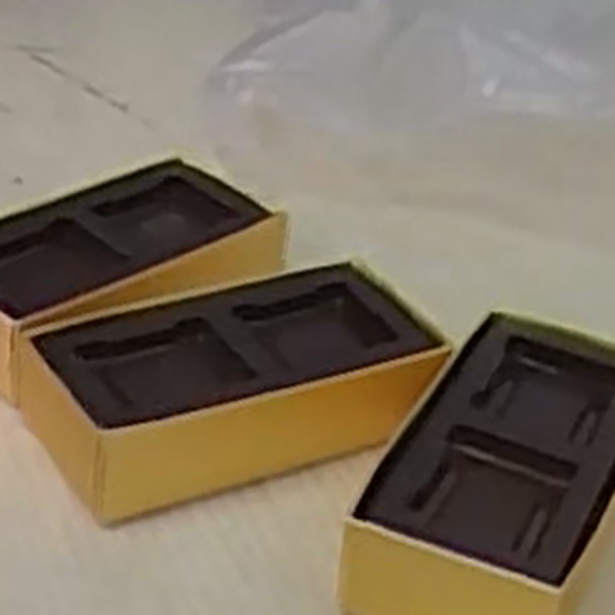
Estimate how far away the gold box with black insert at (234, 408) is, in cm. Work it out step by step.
Edges: (34, 436), (436, 329)
Actual size: about 12.2 cm
Apparent size = sqrt((436 - 34)^2 + (436 - 329)^2) = 416 px
Focal length: about 1440 px
Depth = focal length * actual size / apparent size = 1440 * 12.2 / 416 = 42.2 cm
